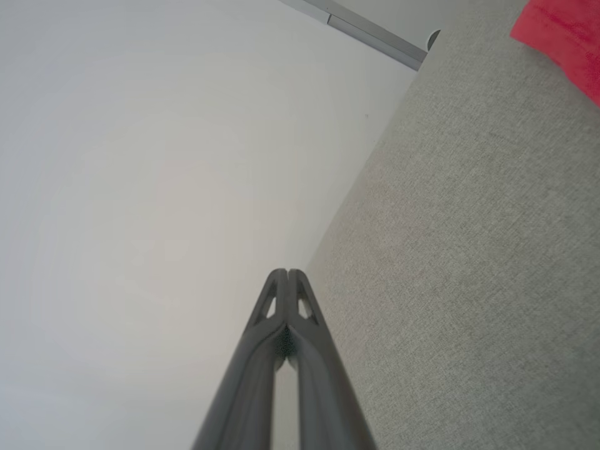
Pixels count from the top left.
(1) Need the farther of the point at (359,156) and the point at (362,302) from the camera.
Solution: That would be the point at (359,156).
(2) What distance is the point at (4,372) from the camera at?
Solution: I'd estimate 0.636 metres.
(3) From where the camera sits, does the point at (337,305) lie nearer than the point at (522,197)? Reply YES or NO.
Solution: NO
(4) depth from camera for the point at (14,238)
Solution: 0.536 metres.
(5) does the point at (272,84) exceed 0.7 metres in distance from the camera
Reply YES or NO.
Solution: NO
(6) How distant is the point at (14,238) from the point at (4,372)?
Solution: It comes to 0.345 metres.
